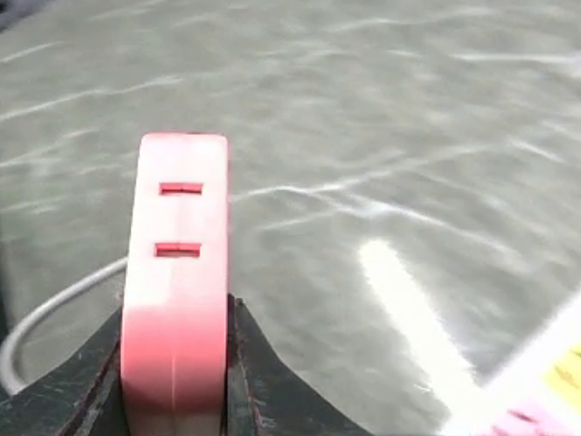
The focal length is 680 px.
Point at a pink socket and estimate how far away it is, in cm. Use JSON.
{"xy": [176, 280], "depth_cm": 10.8}
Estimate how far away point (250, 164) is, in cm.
48.6
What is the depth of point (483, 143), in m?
0.428
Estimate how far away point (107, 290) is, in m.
0.471
